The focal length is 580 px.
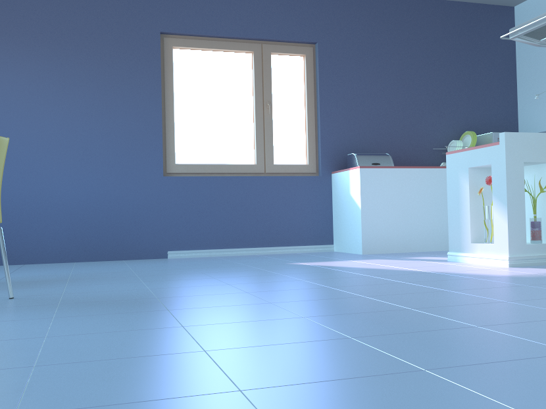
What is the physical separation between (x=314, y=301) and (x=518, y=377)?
1.14 metres

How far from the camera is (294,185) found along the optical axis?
5.41m

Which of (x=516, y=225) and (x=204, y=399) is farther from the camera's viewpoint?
(x=516, y=225)

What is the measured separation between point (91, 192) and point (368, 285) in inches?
117

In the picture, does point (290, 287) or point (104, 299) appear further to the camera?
point (290, 287)

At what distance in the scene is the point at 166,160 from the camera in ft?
16.8

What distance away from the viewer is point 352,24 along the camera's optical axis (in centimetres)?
564

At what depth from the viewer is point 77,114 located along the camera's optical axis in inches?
191

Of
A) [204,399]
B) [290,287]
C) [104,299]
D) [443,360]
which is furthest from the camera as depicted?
[290,287]

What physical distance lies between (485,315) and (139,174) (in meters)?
3.69

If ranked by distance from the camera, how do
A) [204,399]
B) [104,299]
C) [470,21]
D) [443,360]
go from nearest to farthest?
[204,399] < [443,360] < [104,299] < [470,21]

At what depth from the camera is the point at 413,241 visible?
508 centimetres

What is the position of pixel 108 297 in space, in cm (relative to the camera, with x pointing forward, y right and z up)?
(248, -70, -40)

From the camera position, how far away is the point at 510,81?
20.2ft

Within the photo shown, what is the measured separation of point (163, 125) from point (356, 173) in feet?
5.69

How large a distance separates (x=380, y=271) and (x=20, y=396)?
2.52m

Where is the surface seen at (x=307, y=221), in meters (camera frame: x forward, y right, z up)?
(5.44, 0.32, -0.16)

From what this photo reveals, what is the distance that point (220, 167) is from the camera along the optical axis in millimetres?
5245

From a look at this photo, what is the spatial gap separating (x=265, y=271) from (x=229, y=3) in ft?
9.28

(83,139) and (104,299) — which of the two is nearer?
(104,299)

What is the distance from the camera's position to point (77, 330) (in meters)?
1.73

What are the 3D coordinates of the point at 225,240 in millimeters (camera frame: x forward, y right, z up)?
(5196, -426, -320)

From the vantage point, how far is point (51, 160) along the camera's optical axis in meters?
4.78
